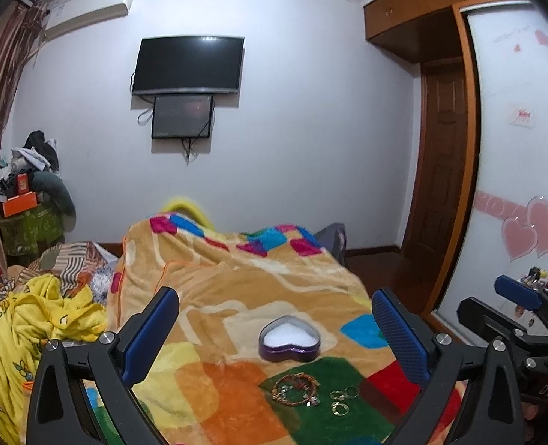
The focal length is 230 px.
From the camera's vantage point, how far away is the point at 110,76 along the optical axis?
41.83 inches

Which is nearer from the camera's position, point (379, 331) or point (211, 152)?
point (379, 331)

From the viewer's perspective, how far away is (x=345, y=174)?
1.810 metres

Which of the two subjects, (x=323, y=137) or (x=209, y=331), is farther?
(x=323, y=137)

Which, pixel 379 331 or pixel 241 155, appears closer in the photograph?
pixel 379 331

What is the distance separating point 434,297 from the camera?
1.087 m

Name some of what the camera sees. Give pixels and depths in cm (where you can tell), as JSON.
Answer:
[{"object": "purple heart-shaped box", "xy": [289, 341], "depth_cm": 34.9}, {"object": "cluttered stand", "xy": [27, 207]}, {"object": "coiled orange bracelet", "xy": [294, 389]}, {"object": "wardrobe", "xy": [522, 151]}, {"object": "door", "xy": [443, 170], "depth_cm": 158.4}, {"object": "blanket", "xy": [237, 282], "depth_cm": 50.0}]

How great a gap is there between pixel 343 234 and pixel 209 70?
58.72 inches

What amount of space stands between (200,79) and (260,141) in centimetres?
60.6

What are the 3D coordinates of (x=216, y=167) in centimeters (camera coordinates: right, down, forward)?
(-39.4, -37.4, 151.5)

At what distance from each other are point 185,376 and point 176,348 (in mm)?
62

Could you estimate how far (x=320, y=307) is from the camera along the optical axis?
47.1 centimetres

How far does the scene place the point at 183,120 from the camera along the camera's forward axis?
128.2 centimetres

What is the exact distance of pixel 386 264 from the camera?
6.509ft

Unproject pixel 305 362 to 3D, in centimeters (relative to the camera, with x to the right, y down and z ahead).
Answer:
(5.0, 22.4, 32.0)

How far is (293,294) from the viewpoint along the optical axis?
50.2cm

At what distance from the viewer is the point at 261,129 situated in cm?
151.9

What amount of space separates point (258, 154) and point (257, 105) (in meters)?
0.352
